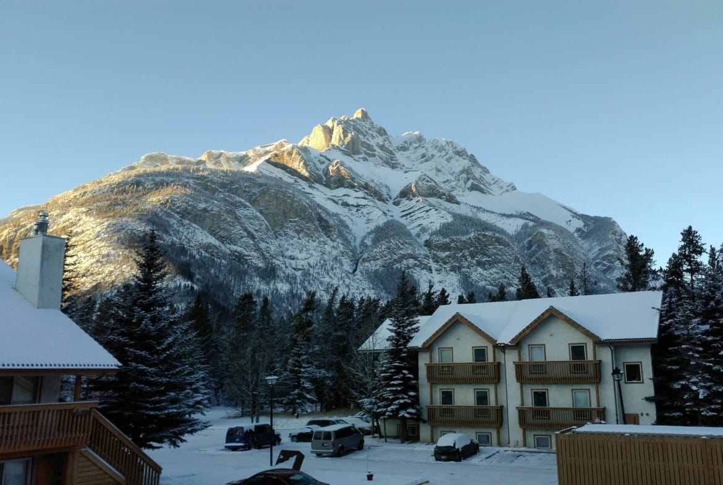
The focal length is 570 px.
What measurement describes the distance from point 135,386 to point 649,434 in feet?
62.6

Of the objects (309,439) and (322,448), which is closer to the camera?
(322,448)

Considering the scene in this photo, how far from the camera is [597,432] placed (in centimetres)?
2047

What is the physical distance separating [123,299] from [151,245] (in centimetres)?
275

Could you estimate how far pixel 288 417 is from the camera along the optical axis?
62.2m

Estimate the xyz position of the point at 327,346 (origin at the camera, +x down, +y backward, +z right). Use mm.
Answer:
(13556, -73812, -4398)

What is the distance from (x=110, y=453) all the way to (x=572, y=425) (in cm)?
2693

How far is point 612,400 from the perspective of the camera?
3400 centimetres

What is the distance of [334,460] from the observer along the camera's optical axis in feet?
106

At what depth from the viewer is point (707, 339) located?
29.5m

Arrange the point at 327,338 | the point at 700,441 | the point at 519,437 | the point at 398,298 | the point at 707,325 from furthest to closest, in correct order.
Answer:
the point at 327,338 → the point at 398,298 → the point at 519,437 → the point at 707,325 → the point at 700,441

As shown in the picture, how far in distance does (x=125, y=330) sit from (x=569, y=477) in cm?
1816

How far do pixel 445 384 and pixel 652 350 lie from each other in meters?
13.3

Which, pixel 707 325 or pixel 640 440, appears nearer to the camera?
pixel 640 440

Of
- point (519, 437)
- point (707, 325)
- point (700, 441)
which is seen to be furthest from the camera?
point (519, 437)

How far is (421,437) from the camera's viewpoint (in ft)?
131

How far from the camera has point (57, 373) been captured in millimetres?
16578

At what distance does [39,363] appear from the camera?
16.1 metres

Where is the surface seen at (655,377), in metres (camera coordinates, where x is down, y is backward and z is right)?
(7.86, -32.84, 17.11)

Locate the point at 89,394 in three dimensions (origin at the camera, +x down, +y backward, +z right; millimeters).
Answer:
(6278, -23344, -11241)

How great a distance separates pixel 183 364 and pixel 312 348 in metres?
45.7

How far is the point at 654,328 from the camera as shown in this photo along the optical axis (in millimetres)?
33594

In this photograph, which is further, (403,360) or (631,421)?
(403,360)
